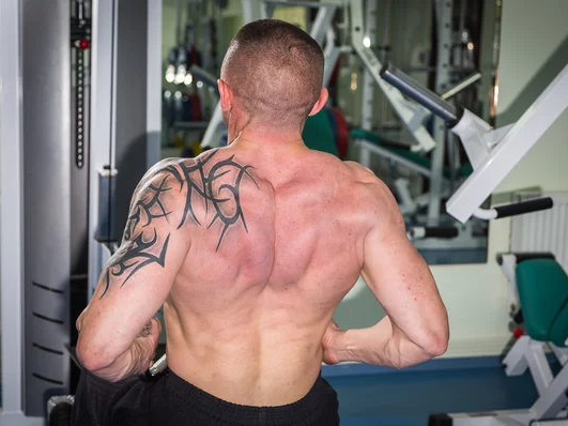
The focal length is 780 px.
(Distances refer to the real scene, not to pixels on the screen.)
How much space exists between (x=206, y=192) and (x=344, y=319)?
272 cm

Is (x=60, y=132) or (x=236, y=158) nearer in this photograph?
(x=236, y=158)

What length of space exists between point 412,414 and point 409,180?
5.47ft

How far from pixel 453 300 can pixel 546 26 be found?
5.16ft

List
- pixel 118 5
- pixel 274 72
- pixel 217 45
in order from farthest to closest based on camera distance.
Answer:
pixel 217 45 → pixel 118 5 → pixel 274 72

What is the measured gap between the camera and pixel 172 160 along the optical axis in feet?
4.91

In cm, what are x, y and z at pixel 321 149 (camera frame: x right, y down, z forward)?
(17, -30, 363)

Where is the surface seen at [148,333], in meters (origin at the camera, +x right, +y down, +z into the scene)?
(-0.28, 0.25, 1.59)

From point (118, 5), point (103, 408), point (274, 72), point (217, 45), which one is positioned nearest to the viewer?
point (274, 72)

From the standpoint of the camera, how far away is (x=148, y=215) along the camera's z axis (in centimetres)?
140

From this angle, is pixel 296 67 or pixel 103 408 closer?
pixel 296 67

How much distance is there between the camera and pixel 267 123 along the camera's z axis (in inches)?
58.2

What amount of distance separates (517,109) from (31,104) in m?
2.58

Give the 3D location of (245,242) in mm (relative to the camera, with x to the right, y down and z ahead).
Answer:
(-71, 54, 1438)

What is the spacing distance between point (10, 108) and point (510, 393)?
2673mm

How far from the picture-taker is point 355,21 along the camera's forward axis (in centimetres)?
431

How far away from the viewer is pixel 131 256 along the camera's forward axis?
139 centimetres

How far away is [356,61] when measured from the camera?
5.15 metres

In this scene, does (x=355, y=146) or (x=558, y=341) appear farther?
(x=355, y=146)

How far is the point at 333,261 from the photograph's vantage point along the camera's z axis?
1525 mm

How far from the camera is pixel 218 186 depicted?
4.74 feet

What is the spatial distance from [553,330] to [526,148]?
3.73 ft

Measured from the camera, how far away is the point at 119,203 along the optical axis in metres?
2.86
